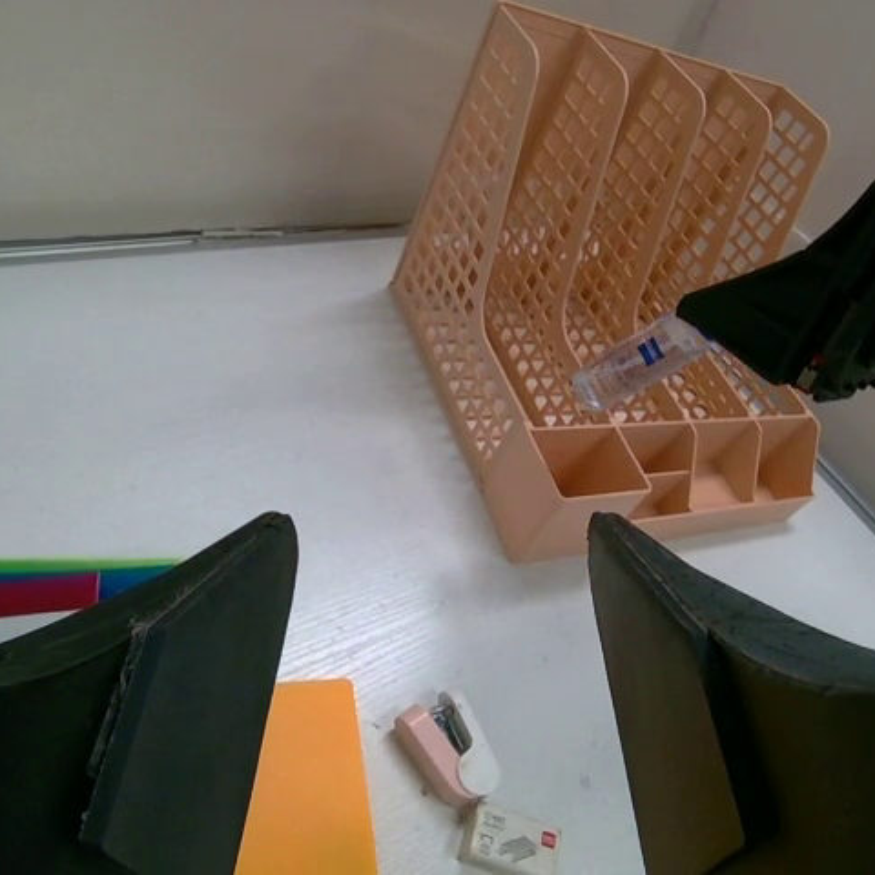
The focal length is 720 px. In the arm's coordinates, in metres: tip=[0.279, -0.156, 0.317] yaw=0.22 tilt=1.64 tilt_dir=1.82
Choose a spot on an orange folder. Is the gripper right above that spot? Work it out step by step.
Orange folder: at (307, 828)
Going straight down, the gripper lands at: (252, 871)
Offset right in the picture ≈ 0.020 m
Offset up in the picture ≈ 0.013 m
Picture right, in the arm's axes = (cos(yaw), sin(yaw)) = (cos(0.22), sin(0.22)) = (0.976, 0.218)
Picture up, in the arm's axes = (-sin(yaw), cos(yaw)) = (-0.218, 0.976)
Move = offset right × picture right + offset up × picture up = 0.020 × (0.976, 0.218) + 0.013 × (-0.218, 0.976) = (0.017, 0.017) m
New position = tip + move = (0.279, -0.156) + (0.017, 0.017) = (0.296, -0.139) m
Length of the move = √(0.017² + 0.017²) = 0.024 m
Lined up (within 0.02 m)? 0.024 ≥ 0.02, so no
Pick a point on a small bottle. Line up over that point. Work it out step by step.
Small bottle: at (668, 345)
Going straight down, the gripper lands at: (252, 871)
Offset right in the picture ≈ 0.156 m
Offset up in the picture ≈ 0.227 m
Picture right, in the arm's axes = (cos(yaw), sin(yaw)) = (cos(0.22), sin(0.22)) = (0.976, 0.218)
Picture up, in the arm's axes = (-sin(yaw), cos(yaw)) = (-0.218, 0.976)
Move = offset right × picture right + offset up × picture up = 0.156 × (0.976, 0.218) + 0.227 × (-0.218, 0.976) = (0.103, 0.256) m
New position = tip + move = (0.279, -0.156) + (0.103, 0.256) = (0.382, 0.100) m
Length of the move = √(0.103² + 0.256²) = 0.276 m
Lined up before moving (within 0.02 m)? 0.276 ≥ 0.02, so no
